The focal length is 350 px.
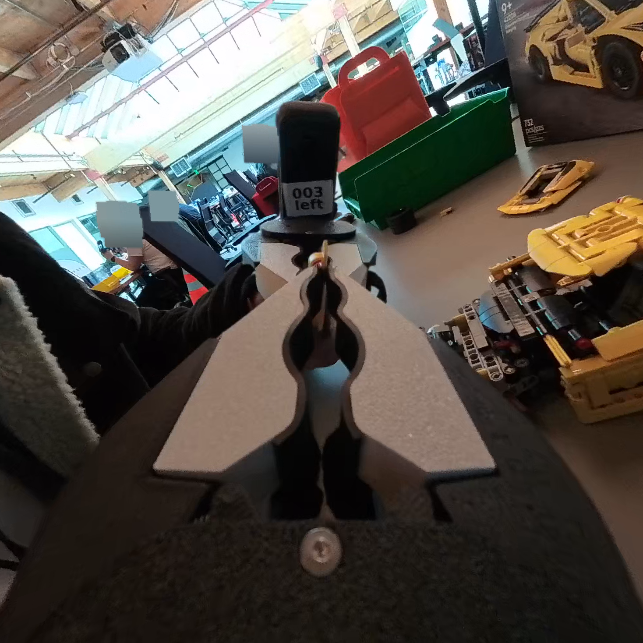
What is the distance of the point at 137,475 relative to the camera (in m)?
0.065

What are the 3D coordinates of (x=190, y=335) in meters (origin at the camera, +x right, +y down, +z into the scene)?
(-0.140, 0.013, 0.384)

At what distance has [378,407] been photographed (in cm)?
7.7

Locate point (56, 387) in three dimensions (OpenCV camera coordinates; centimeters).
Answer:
(-19.7, 4.8, 27.0)

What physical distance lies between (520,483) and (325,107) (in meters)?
0.247

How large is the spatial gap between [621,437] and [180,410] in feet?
0.661

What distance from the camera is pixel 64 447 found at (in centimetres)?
27.7

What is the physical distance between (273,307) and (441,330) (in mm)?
185

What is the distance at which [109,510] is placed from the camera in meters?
0.060

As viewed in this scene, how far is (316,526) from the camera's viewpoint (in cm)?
5.4

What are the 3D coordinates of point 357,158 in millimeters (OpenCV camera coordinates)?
(119, -529, 1113)

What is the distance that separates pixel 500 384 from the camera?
0.653 ft

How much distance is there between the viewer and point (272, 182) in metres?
3.192

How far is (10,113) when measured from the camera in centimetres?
418.9

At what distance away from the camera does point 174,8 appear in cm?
407.7
